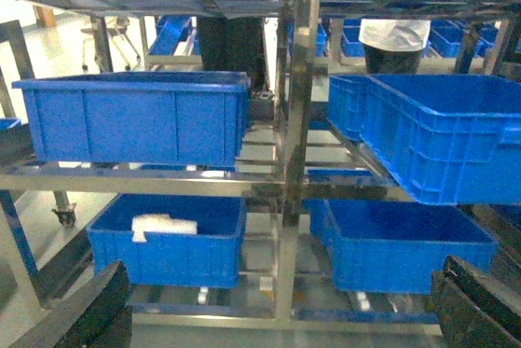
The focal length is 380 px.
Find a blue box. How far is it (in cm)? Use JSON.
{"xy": [198, 259], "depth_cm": 104.8}
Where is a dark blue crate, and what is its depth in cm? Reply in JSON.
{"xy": [458, 138], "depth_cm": 61.0}
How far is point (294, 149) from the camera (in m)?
0.737
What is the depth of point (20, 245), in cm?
91.2
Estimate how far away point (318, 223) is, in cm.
134.9
